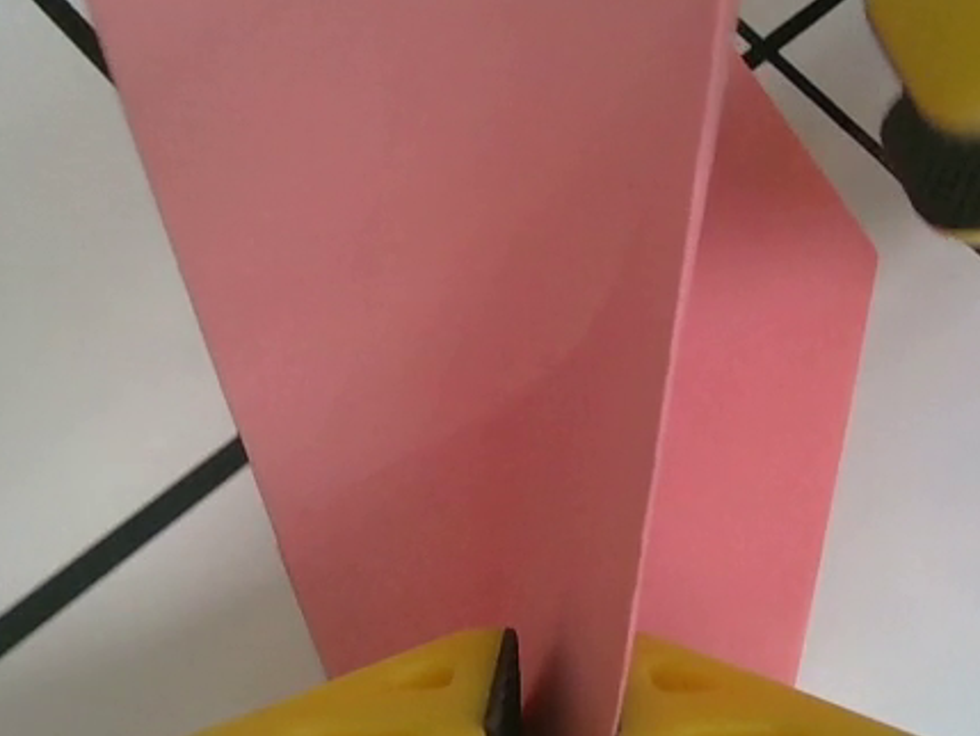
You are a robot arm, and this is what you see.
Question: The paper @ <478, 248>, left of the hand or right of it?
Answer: left

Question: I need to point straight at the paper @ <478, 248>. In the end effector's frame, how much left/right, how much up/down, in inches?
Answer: left by 0.4; up by 1.0

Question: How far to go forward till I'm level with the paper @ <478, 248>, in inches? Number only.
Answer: 2.3

